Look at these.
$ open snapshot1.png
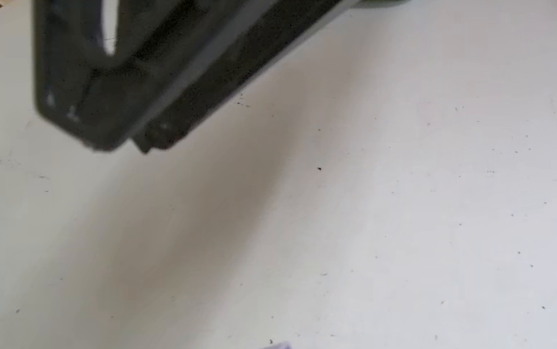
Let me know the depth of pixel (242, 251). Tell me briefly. The range from the camera to pixel (242, 251) is 10.4 in.
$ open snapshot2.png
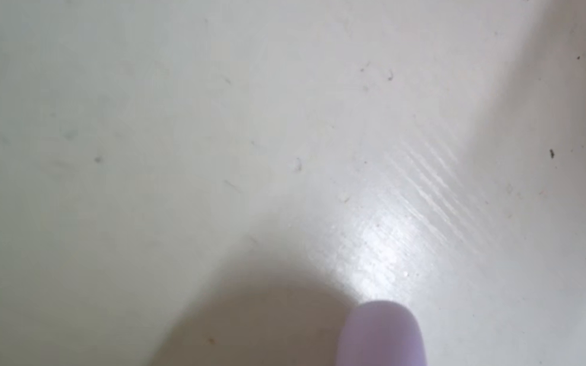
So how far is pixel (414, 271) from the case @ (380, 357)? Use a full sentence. The direct distance between pixel (414, 271) and the case @ (380, 357) works out to 1.9 in.
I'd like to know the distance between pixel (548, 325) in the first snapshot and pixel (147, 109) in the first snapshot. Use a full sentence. The distance separating pixel (548, 325) in the first snapshot and pixel (147, 109) in the first snapshot is roughly 7.4 in.
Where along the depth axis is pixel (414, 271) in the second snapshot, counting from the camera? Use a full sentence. Pixel (414, 271) in the second snapshot has a depth from the camera of 4.7 in.
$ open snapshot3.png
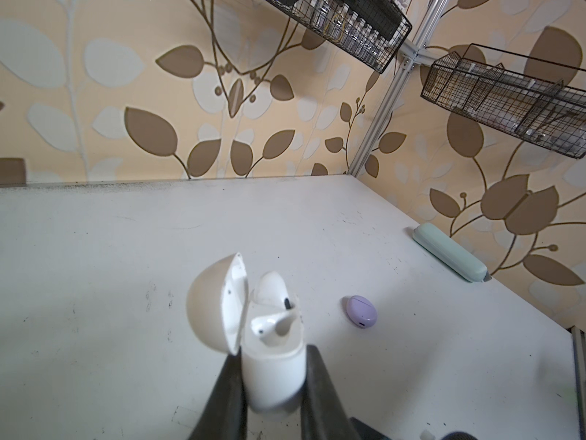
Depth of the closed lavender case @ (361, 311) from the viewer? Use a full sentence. The picture puts the closed lavender case @ (361, 311) at a depth of 15.4 in.
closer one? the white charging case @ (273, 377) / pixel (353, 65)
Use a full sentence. Of the white charging case @ (273, 377) and pixel (353, 65), the camera is closer to the white charging case @ (273, 377).
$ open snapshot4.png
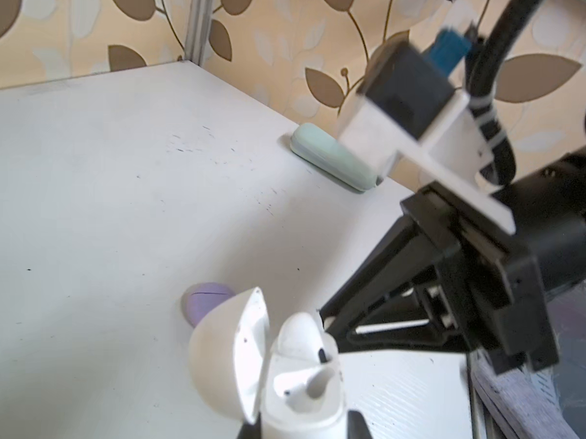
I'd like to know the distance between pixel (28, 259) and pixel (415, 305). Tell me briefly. Pixel (28, 259) and pixel (415, 305) sit about 13.0 in from each other.
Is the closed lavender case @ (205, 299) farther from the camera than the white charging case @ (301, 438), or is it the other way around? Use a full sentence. Checking the closed lavender case @ (205, 299) against the white charging case @ (301, 438), the farther from the camera turns out to be the closed lavender case.
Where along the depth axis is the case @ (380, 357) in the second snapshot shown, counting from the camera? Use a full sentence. The z-distance from the camera to the case @ (380, 357) in the second snapshot shown is 3.0 in.
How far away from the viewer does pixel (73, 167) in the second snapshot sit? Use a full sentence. Pixel (73, 167) in the second snapshot sits 3.6 in from the camera.
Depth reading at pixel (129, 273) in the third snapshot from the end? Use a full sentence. Pixel (129, 273) in the third snapshot from the end lies at roughly 3.7 in from the camera.
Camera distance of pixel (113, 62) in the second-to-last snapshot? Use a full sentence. In camera coordinates, pixel (113, 62) in the second-to-last snapshot has a depth of 14.4 in.
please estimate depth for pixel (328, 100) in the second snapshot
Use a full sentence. From where the picture was taken, pixel (328, 100) in the second snapshot is about 4.3 in away.
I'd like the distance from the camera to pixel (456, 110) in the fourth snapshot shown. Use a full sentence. Pixel (456, 110) in the fourth snapshot shown has a depth from the camera of 5.3 in.
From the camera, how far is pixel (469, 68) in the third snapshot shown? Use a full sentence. In camera coordinates, pixel (469, 68) in the third snapshot shown has a depth of 27.9 in.
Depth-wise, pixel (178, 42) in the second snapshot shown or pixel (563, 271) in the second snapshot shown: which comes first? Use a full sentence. Between pixel (178, 42) in the second snapshot shown and pixel (563, 271) in the second snapshot shown, the one that comes first in depth is pixel (178, 42) in the second snapshot shown.
